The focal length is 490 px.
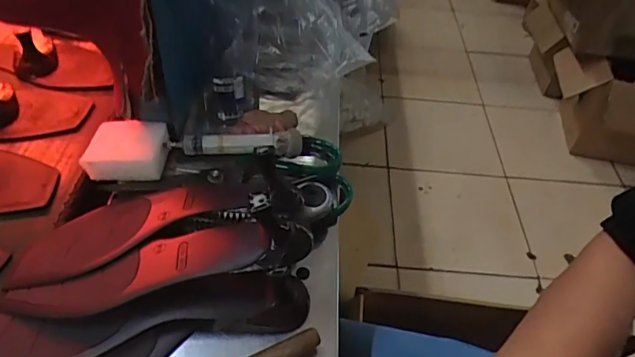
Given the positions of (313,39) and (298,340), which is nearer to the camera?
(298,340)

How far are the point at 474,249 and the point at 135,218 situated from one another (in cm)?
144.7

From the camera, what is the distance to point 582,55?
165.7cm

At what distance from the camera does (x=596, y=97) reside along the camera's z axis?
5.391ft

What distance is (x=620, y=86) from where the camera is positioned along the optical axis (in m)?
1.570

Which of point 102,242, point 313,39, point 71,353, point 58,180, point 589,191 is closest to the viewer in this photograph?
point 71,353

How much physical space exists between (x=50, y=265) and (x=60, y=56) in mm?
337

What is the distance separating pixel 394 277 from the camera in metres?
1.403

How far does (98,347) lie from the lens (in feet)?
1.051

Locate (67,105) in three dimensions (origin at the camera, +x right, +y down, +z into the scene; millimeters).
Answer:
(-268, -78, 526)

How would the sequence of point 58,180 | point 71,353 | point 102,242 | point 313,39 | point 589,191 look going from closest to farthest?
point 71,353 < point 102,242 < point 58,180 < point 313,39 < point 589,191

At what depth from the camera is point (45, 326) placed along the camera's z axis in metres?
0.326

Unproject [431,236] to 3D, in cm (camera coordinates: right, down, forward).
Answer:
(37.2, 19.1, 161.5)

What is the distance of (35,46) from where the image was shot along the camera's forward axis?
1.917 feet

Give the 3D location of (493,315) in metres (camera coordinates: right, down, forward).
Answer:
(0.362, 0.282, 1.015)

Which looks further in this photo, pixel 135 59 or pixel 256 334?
pixel 135 59

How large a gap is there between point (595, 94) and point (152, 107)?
1.638 m

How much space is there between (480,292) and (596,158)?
773 mm

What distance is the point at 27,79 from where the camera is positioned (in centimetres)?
56.8

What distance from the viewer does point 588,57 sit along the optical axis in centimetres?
167.0

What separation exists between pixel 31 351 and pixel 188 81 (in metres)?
0.298

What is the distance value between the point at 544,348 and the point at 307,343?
0.479 ft
